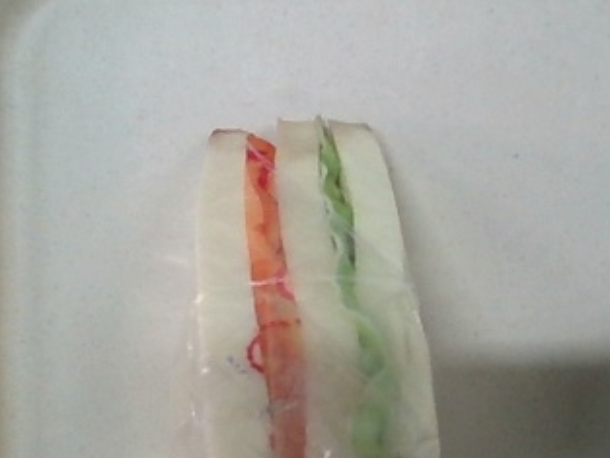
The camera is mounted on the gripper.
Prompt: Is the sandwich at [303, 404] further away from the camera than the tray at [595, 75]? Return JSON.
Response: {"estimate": false}

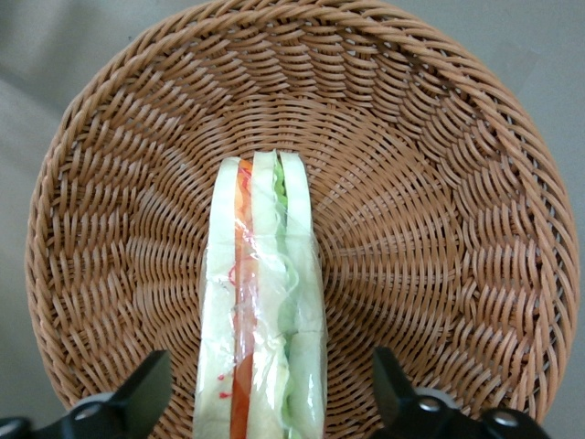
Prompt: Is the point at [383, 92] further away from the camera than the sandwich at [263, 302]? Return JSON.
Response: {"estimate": true}

